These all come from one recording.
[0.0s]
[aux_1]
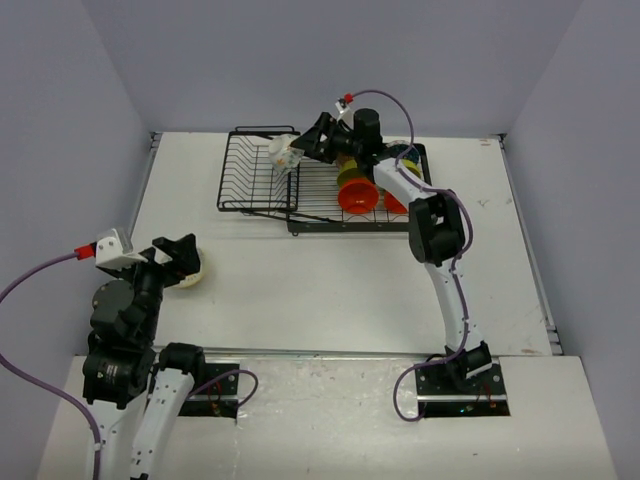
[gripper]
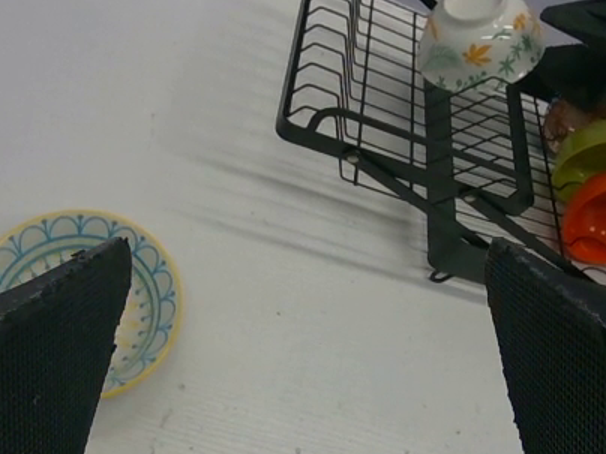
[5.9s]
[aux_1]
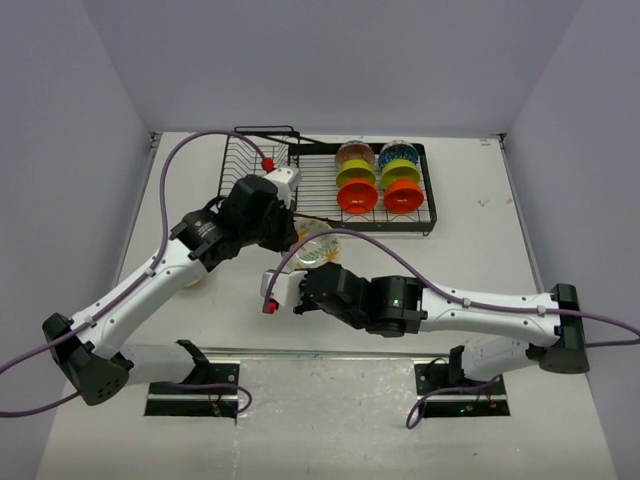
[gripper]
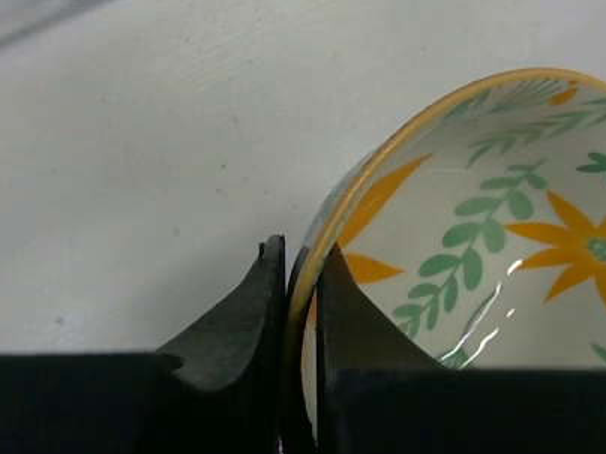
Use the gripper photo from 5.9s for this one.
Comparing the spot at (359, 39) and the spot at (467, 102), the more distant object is the spot at (359, 39).
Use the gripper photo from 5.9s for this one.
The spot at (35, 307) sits 35.9 cm from the camera.
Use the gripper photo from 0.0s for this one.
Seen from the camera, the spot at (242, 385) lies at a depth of 42.7 cm.
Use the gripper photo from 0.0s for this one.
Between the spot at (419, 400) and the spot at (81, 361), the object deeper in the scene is the spot at (419, 400).
